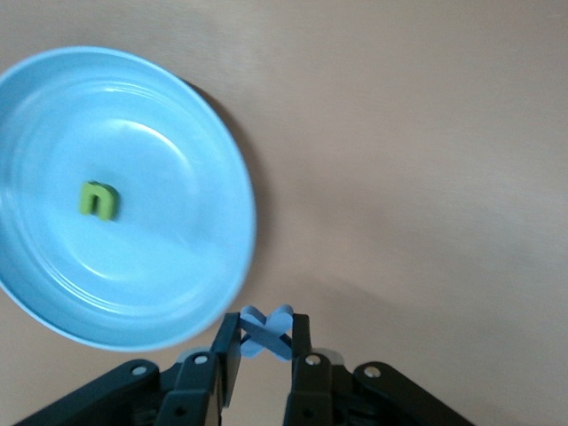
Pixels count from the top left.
What's the depth of the point at (48, 232) in this frame? I need it in mm. Answer: 249 mm
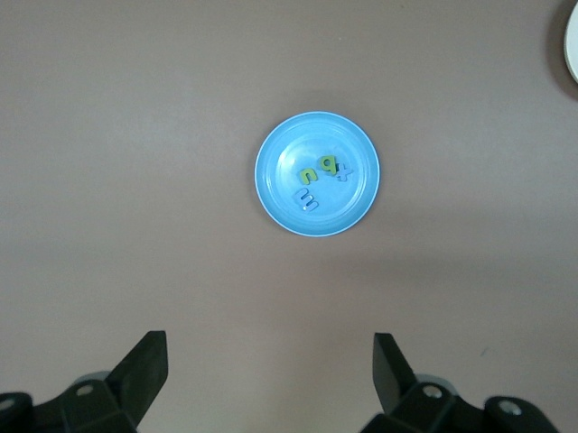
What's the depth of the point at (402, 239) in this frame? I need it in mm. Answer: 598 mm
